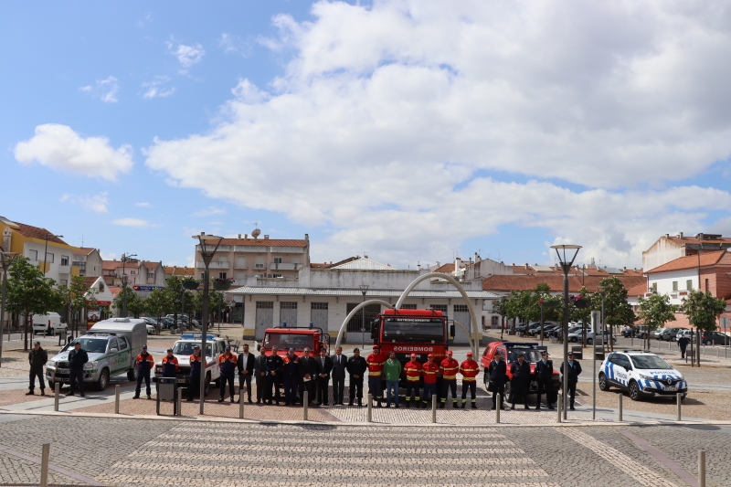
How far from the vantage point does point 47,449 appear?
7.58m

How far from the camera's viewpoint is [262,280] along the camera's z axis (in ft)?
166

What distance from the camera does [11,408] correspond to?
15.0m

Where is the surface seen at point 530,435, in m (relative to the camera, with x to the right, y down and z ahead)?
(3.70, 4.31, 13.23)

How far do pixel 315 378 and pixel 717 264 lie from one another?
177 feet

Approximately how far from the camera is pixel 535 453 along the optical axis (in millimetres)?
11336

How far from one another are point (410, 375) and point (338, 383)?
212cm

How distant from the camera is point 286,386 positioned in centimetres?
1669

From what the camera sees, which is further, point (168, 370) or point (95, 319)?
point (95, 319)

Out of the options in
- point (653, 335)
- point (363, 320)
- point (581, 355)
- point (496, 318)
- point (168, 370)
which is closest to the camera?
point (168, 370)

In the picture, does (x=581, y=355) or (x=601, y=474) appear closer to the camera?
(x=601, y=474)

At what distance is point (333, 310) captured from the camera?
1933 inches

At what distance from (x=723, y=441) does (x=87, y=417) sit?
47.5 feet

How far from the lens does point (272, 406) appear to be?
54.3 ft

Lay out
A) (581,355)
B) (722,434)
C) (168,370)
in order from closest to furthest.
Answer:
(722,434) < (168,370) < (581,355)

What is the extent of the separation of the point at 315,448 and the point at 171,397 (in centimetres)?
527

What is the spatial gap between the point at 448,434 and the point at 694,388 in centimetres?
1422

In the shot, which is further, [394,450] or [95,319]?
[95,319]

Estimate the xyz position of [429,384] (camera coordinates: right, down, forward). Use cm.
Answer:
(182, 404, 1691)

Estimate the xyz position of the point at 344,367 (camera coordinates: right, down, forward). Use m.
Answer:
(-0.62, 3.60, 17.06)

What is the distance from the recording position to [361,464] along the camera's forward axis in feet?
33.6

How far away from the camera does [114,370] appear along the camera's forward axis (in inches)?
776

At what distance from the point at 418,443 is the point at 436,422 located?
2445 mm
